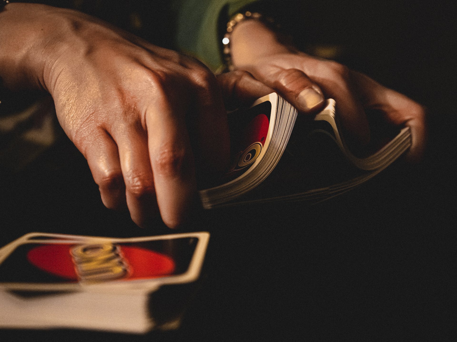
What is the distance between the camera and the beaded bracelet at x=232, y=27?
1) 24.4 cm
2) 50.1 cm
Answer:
1)
